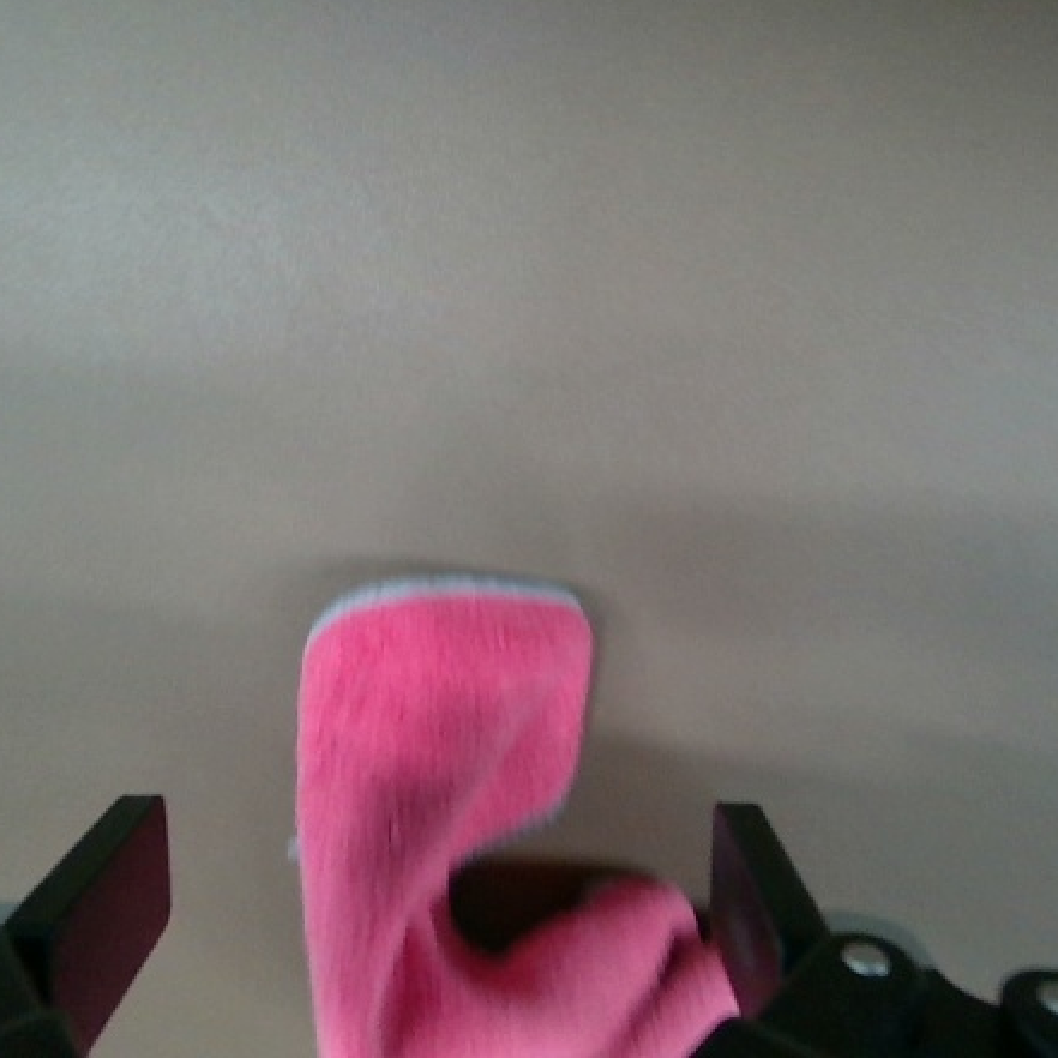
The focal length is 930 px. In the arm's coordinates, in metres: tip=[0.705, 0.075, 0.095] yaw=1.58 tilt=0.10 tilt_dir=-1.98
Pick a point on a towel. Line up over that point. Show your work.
Towel: at (442, 684)
Where the gripper would land: (480, 734)
Error right in the picture ≈ -0.008 m
Error up in the picture ≈ 0.013 m
Picture right, in the arm's axes = (cos(yaw), sin(yaw)) = (cos(1.58), sin(1.58)) = (-0.009, 1.000)
Picture up, in the arm's axes = (-sin(yaw), cos(yaw)) = (-1.000, -0.009)
Move = error right × picture right + error up × picture up = -0.008 × (-0.009, 1.000) + 0.013 × (-1.000, -0.009) = (-0.013, -0.008) m
Target = tip + move = (0.705, 0.075) + (-0.013, -0.008) = (0.692, 0.067) m
Distance to move = √((-0.013)² + (-0.008)²) = 0.015 m
Lined up already (within 0.02 m)? 0.015 < 0.02, so yes
